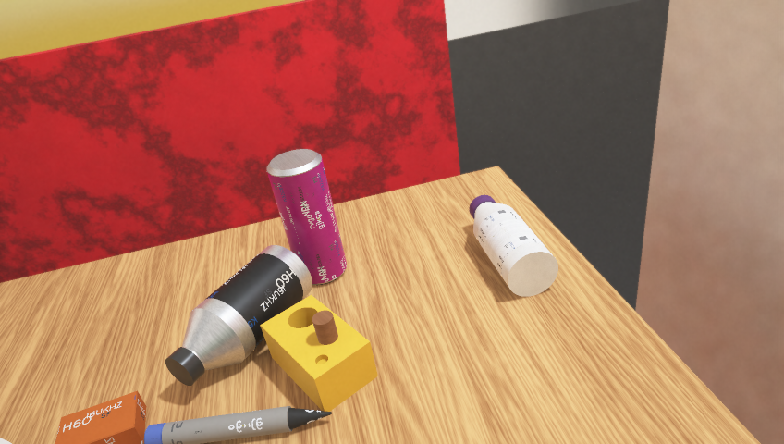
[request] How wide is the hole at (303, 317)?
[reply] 1.0 in
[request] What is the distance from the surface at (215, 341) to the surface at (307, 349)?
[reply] 3.1 in
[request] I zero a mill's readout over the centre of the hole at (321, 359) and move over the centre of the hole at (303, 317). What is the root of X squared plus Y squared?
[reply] 2.2 in
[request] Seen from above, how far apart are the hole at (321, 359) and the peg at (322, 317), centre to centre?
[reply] 0.9 in
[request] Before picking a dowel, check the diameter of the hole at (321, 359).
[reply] 0.4 in
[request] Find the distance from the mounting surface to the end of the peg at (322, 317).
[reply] 0.8 in
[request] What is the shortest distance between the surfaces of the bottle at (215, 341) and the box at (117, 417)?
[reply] 1.1 in
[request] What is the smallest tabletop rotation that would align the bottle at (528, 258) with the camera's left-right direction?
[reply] 78°
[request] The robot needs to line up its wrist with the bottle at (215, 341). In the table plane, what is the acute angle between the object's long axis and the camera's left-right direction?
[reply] 61°
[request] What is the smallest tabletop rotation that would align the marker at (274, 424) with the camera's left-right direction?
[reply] 2°
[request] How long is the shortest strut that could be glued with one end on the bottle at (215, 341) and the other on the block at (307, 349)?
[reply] 0.2 in
